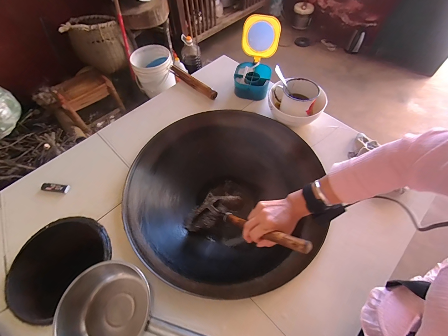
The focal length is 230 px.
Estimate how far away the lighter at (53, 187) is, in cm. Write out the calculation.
Endpoints: (41, 186), (69, 189)
Real size ≈ 8.1 cm
Size in pixels = √((69 − 41)² + (189 − 186)²) = 28 px
Depth = focal length × real size / size in pixels = 230 × 8.1 / 28 = 66.5 cm
